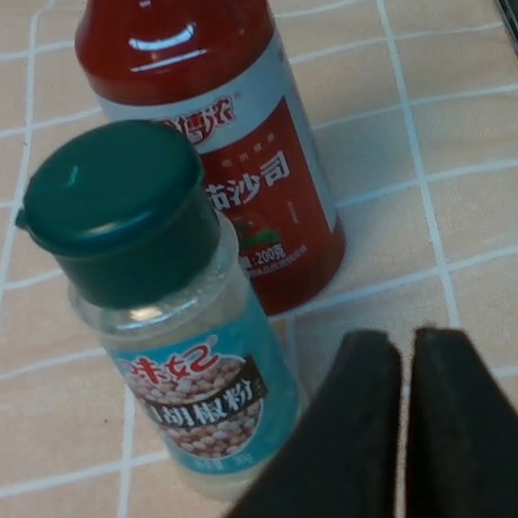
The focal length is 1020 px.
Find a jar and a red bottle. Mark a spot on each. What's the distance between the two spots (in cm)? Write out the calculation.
Jar: at (171, 309), depth: about 20.9 cm
Red bottle: at (186, 59), depth: about 23.9 cm
Gap in the image plane: about 5.4 cm
Depth gap = 23.9 - 20.9 = 3.0 cm
Distance = sqrt(gap in the image plane^2 + depth gap^2) = sqrt(5.4^2 + 3.0^2) = 6.2 cm
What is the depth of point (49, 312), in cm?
31.8
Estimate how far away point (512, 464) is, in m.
0.086
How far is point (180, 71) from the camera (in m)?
0.240
